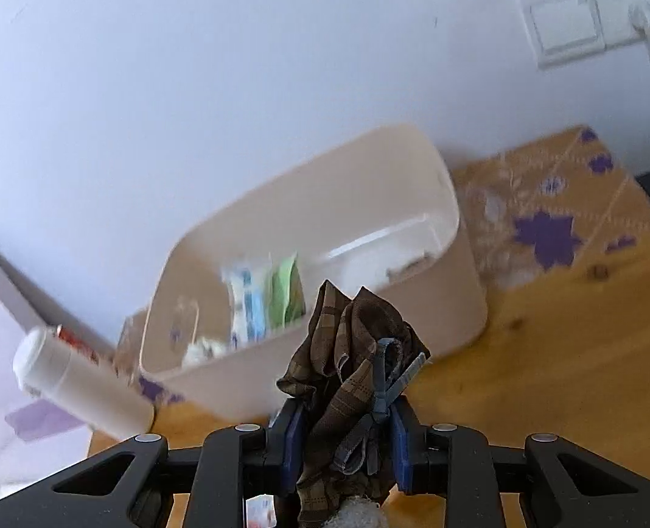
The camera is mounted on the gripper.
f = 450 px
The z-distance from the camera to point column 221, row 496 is 6.7 cm.
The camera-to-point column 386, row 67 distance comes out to 45.2 cm.
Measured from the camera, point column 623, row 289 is 31.9 cm away.
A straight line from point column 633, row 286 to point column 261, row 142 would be 41.4 cm long.
